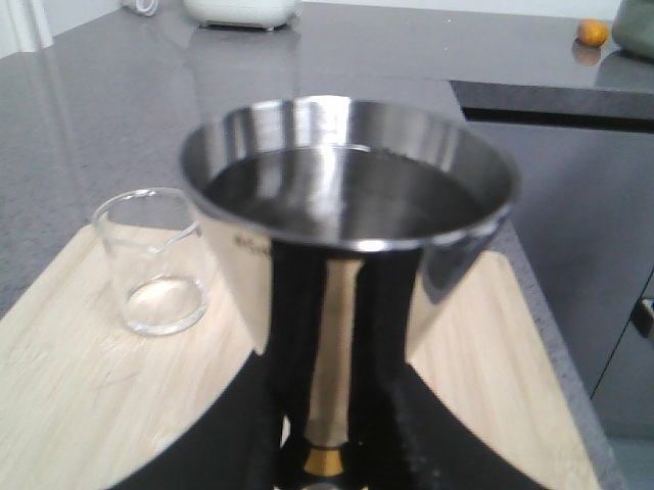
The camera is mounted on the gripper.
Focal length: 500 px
Guess how far the surface at column 530, row 154 is from the lens. Report lengths in centimetres.
about 80.1 cm
Need the farther of the surface at column 225, row 187 and the surface at column 466, row 264 from the camera.
the surface at column 225, row 187
What depth does the camera see the surface at column 503, row 180 at, in centimetres?
about 7.5 cm
How much farther than the surface at column 213, row 248 is the surface at column 28, row 309 from the camera, in centimetres?
about 19.6 cm
Depth reading at the surface at column 183, row 366, in centimetres?
about 23.7 cm
Estimate, in the real 3D scene, the distance from the surface at column 183, row 366 to the surface at column 503, row 180. Report lengths in centimetres.
about 20.1 cm
What's the as-the-crow-flies distance from the surface at column 530, row 154 to the surface at column 225, row 187, in centimetres?
about 79.9 cm
